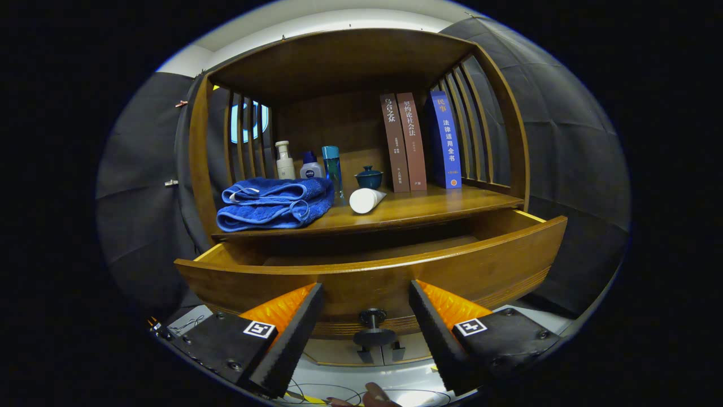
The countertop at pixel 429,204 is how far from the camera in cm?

27.8

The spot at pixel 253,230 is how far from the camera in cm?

25.5

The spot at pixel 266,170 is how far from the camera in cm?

47.8

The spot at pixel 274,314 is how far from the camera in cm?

8.5

